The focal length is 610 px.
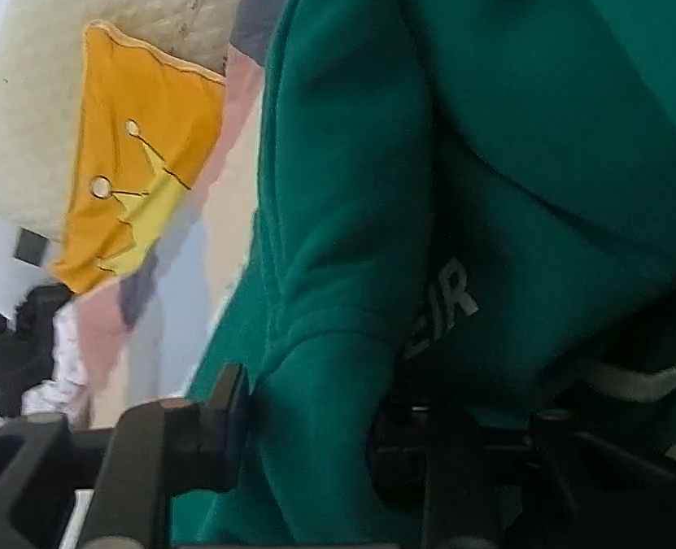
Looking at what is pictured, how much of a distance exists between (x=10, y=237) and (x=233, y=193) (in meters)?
1.035

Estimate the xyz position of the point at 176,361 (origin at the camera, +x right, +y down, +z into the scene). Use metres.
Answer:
(-0.212, 0.117, 0.774)

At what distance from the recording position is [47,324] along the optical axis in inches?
58.27

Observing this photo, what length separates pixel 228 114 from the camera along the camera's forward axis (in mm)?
875

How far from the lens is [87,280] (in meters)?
1.242

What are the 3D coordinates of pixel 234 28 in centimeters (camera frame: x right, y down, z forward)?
(-14.7, -35.5, 81.2)

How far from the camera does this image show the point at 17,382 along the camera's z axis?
1396 mm

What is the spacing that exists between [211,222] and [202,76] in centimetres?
34.4

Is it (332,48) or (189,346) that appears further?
(189,346)

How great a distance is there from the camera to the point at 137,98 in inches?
40.15

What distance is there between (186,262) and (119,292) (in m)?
0.280

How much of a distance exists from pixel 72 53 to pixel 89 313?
53.2 cm

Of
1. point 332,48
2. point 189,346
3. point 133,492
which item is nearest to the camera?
point 133,492

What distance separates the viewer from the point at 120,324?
1081 mm

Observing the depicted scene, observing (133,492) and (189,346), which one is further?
(189,346)

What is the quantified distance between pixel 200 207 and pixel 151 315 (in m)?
0.203

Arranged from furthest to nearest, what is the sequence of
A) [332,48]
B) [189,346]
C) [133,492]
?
[189,346] > [332,48] > [133,492]

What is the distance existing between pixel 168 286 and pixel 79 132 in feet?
1.393

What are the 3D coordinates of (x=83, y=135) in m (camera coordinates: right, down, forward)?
(-0.506, -0.274, 1.101)

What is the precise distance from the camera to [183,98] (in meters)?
1.003

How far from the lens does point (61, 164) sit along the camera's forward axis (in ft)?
4.032

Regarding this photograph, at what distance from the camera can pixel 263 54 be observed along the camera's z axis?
78.3 centimetres
